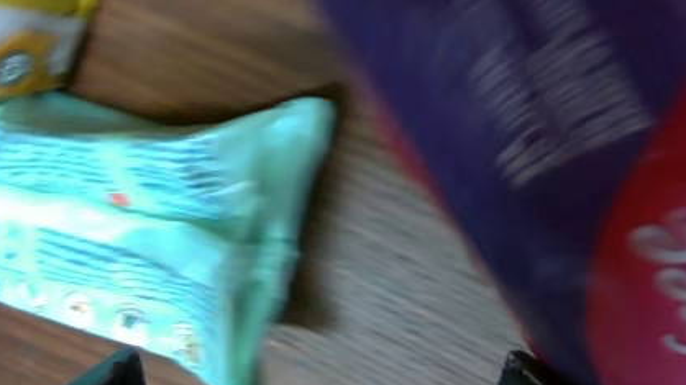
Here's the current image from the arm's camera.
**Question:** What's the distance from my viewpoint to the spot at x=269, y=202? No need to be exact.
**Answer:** Its depth is about 11 centimeters.

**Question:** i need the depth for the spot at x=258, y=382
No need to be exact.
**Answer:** I'd estimate 16 centimeters.

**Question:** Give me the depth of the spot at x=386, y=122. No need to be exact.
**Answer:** Approximately 12 centimeters.

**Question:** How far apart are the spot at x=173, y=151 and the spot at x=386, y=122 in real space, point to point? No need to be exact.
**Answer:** Around 5 centimeters, point to point.

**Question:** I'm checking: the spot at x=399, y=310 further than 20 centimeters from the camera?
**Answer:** no

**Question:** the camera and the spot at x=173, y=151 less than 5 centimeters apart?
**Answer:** no

